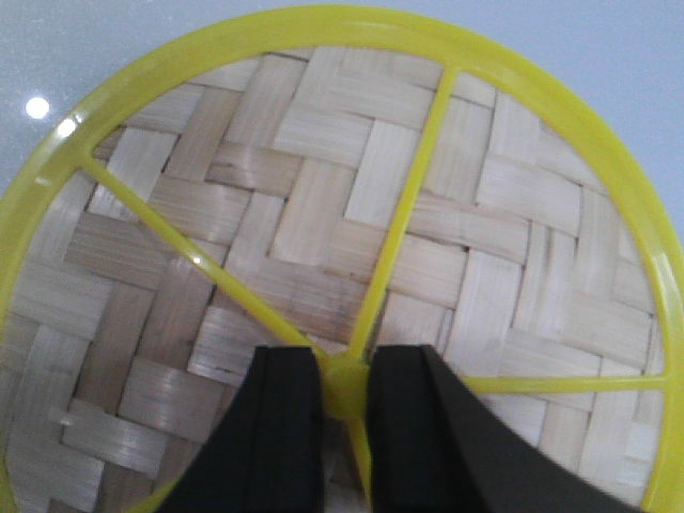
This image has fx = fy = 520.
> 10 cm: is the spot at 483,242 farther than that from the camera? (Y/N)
Y
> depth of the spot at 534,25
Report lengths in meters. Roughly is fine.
roughly 0.18 m
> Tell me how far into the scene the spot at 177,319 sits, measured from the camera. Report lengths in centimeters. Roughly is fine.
roughly 14 cm
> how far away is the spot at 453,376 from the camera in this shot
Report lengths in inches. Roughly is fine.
roughly 4 in
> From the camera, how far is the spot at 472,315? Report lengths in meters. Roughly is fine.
roughly 0.14 m
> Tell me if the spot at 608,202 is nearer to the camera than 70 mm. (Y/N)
N
